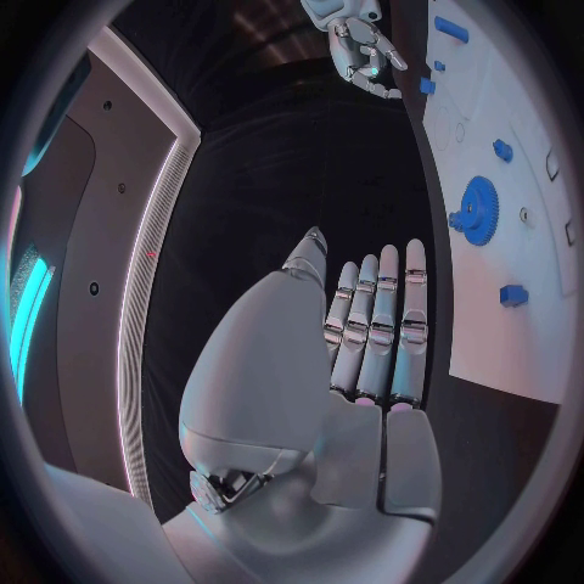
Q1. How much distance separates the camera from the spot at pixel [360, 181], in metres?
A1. ~0.623 metres.

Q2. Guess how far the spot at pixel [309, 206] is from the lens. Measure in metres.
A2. ~0.683 metres.

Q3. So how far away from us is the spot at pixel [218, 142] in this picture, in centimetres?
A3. ~110.4 centimetres.

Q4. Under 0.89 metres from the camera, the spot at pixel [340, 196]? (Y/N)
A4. Y.

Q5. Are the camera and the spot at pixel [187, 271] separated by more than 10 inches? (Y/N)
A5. Y.

